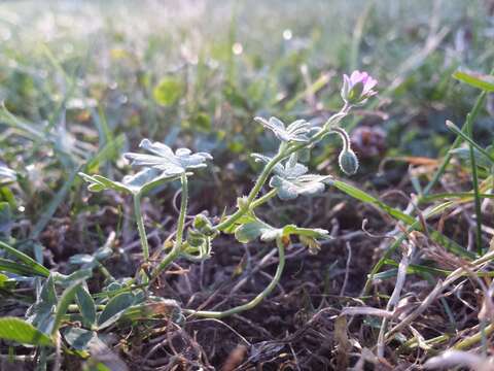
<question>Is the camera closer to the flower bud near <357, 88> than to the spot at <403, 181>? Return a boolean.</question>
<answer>true</answer>
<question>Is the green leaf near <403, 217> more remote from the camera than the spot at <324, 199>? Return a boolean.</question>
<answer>false</answer>
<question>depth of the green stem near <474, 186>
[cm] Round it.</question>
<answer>The green stem near <474, 186> is at a depth of 18 cm.</answer>
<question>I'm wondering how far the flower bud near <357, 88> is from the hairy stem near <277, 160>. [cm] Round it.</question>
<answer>The estimated distance from the flower bud near <357, 88> to the hairy stem near <277, 160> is 2 cm.</answer>
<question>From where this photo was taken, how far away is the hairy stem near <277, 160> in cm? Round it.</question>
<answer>The hairy stem near <277, 160> sits 17 cm from the camera.</answer>
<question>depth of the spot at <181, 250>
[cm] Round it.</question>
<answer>From the viewpoint of this photo, the spot at <181, 250> is 17 cm away.</answer>
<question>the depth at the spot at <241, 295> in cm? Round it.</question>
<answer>From the look of it, the spot at <241, 295> is 19 cm from the camera.</answer>
